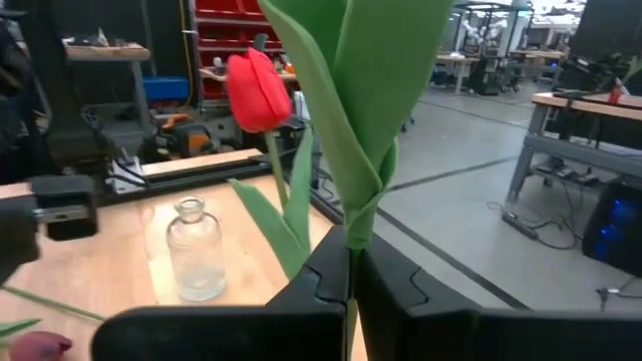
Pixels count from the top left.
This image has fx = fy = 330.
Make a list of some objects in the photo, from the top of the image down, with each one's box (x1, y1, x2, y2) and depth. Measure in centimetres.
red storage bin: [197, 22, 249, 48]; 371.7 cm
red storage bin: [241, 25, 282, 49]; 381.3 cm
wooden workbench: [18, 42, 150, 61]; 220.0 cm
wooden workbench: [511, 50, 567, 60]; 494.4 cm
wooden workbench: [200, 67, 297, 82]; 311.9 cm
blue plastic box: [143, 77, 189, 102]; 345.4 cm
wooden workbench: [532, 92, 642, 120]; 211.5 cm
wooden workbench: [0, 149, 332, 361]; 46.0 cm
black computer tower: [583, 176, 642, 277]; 188.2 cm
clear glass bottle: [167, 198, 226, 301]; 37.8 cm

